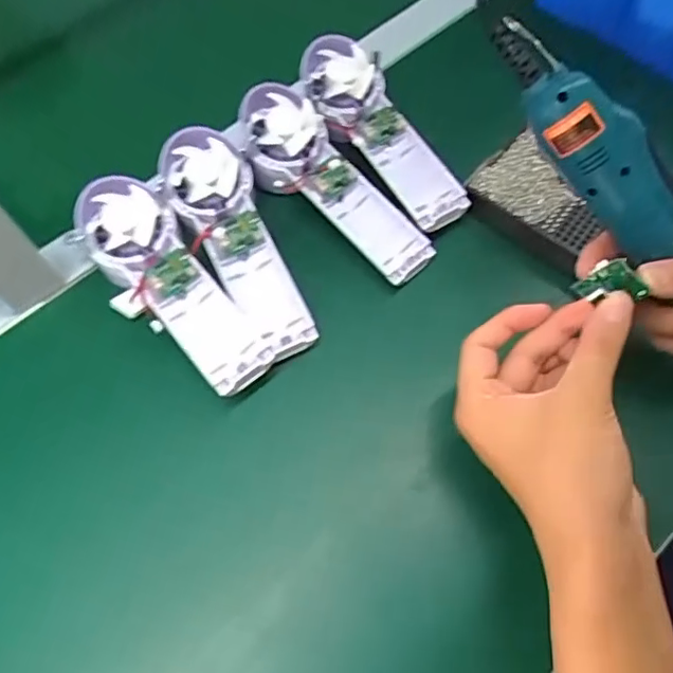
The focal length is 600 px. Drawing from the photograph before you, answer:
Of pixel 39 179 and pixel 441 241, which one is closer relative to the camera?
pixel 441 241

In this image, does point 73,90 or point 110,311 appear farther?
point 73,90

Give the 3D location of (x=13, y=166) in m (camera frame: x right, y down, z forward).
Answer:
(-0.712, -0.374, 1.313)

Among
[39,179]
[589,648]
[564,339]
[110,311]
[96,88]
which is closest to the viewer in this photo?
[589,648]

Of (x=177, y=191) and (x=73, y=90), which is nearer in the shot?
(x=177, y=191)

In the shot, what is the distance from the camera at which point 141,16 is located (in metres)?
0.86

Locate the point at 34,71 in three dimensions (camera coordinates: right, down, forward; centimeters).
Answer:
(-55.3, -48.5, 109.2)

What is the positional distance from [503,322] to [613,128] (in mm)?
113

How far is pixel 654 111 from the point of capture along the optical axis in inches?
19.61

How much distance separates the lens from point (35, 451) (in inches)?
17.65

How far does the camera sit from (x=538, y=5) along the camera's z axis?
0.54 m

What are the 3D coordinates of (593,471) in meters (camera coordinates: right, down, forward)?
(0.120, 0.063, 0.278)

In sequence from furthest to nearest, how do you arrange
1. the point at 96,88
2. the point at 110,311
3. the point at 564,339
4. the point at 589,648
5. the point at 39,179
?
the point at 39,179, the point at 96,88, the point at 110,311, the point at 564,339, the point at 589,648

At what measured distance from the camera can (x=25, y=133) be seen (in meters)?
1.26

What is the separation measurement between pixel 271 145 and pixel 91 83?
0.82 metres

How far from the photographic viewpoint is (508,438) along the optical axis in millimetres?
298

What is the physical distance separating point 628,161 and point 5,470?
462 mm

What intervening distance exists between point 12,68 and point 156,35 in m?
0.41

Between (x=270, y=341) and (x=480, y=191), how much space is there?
18.9 cm

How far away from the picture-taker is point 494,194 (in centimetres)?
43.8

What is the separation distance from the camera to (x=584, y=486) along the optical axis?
278 millimetres

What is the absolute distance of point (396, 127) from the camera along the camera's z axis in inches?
17.83

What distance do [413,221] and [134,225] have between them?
0.632 feet
